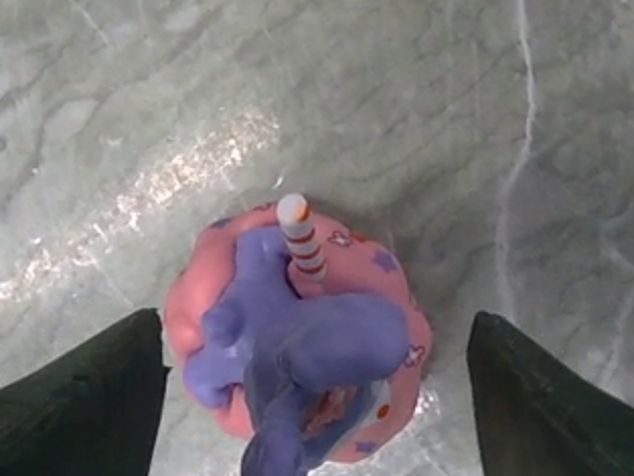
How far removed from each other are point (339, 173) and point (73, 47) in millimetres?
76

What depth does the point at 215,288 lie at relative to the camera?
179mm

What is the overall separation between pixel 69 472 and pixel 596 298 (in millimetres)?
128

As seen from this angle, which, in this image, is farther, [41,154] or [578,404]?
[41,154]

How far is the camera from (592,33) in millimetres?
177

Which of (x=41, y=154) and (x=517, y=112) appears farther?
(x=41, y=154)

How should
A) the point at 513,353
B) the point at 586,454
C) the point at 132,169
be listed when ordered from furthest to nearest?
the point at 132,169 → the point at 513,353 → the point at 586,454

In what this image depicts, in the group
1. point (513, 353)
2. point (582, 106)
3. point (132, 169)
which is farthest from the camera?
point (132, 169)

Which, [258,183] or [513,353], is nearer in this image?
[513,353]

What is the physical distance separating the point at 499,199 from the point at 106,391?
10.6 cm

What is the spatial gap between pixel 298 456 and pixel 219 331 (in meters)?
0.06

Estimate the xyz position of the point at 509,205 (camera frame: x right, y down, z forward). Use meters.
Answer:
(0.045, -0.008, 0.186)

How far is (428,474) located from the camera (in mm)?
200

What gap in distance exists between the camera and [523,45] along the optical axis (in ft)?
0.59

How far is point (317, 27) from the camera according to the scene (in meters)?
0.19

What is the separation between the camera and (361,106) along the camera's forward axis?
190 mm

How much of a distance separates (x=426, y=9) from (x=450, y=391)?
0.303 ft

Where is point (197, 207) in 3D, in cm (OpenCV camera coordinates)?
(-3.0, -0.8, 20.3)

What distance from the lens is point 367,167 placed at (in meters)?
0.19

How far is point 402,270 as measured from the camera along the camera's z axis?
7.64 inches

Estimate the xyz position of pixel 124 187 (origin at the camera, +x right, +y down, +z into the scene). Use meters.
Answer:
(-0.049, -0.013, 0.207)

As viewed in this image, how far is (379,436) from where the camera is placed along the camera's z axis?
0.18m

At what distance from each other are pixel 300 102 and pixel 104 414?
3.96 inches
